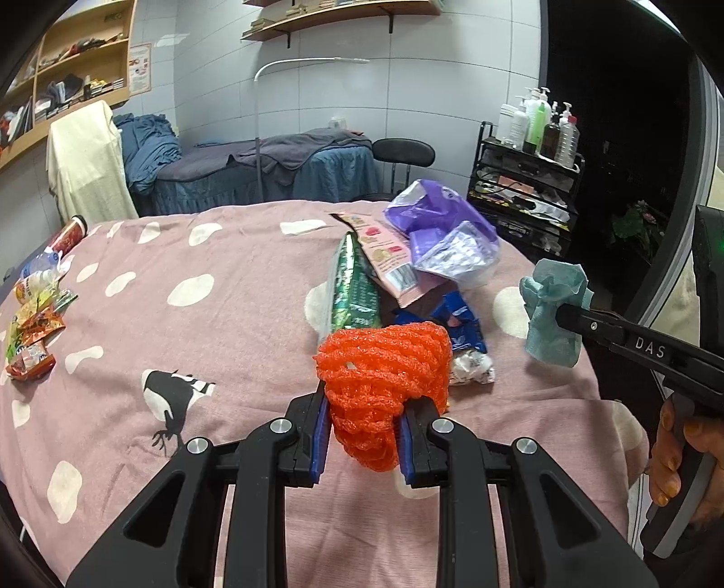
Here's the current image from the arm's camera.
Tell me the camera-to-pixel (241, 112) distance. 155.5 cm.
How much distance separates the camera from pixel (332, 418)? 9.5 cm.
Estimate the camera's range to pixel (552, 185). 65.0 cm.
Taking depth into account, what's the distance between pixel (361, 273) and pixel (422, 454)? 19.4 cm.
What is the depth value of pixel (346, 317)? 22.6 cm.
